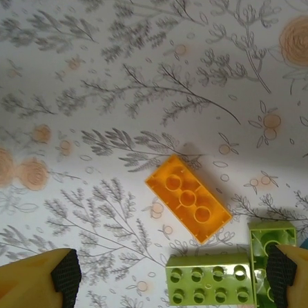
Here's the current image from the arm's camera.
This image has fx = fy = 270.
To be in line with the small orange studded plastic brick at column 188, row 199, the fingertips should slide 1.4 cm right.
Along the gripper's pointing direction, the small orange studded plastic brick at column 188, row 199 lies ahead of the fingertips by 10.1 cm.
